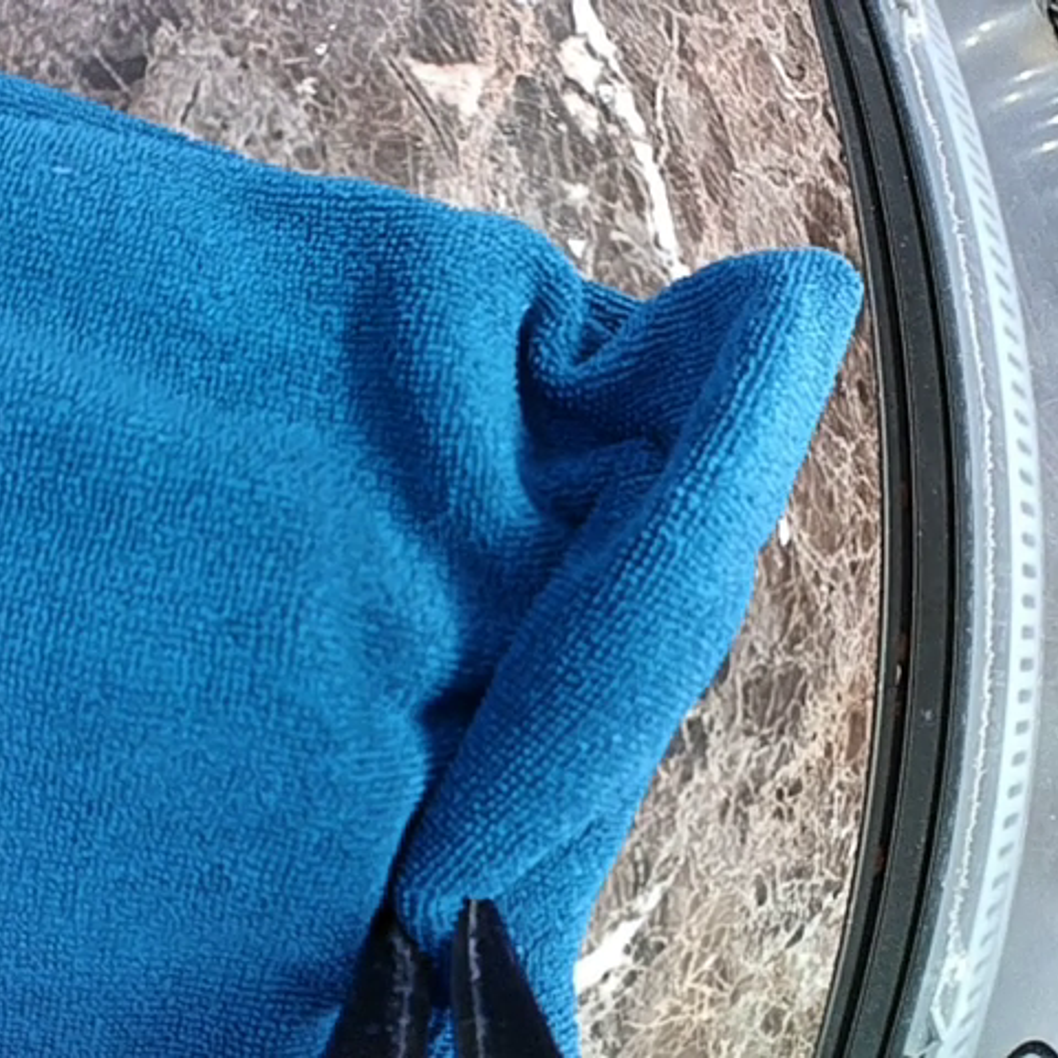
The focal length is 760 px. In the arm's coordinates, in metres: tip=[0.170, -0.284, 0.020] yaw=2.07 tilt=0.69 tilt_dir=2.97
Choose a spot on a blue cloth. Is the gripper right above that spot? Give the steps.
Blue cloth: at (247, 556)
Spot straight below the gripper: (406, 906)
Offset right in the image ~ -0.025 m
Offset up in the image ~ 0.050 m
Image right, in the arm's axes = (cos(yaw), sin(yaw)) = (cos(2.07), sin(2.07)) = (-0.479, 0.878)
Image up, in the arm's axes = (-sin(yaw), cos(yaw)) = (-0.878, -0.479)
Move = offset right * image right + offset up * image up = -0.025 * (-0.479, 0.878) + 0.050 * (-0.878, -0.479) = (-0.032, -0.046) m
Target = tip + move = (0.170, -0.284) + (-0.032, -0.046) = (0.138, -0.330) m
Distance to move = sqrt((-0.032)**2 + (-0.046)**2) = 0.056 m
Lined up (within 0.02 m)? 0.056 >= 0.02, so no
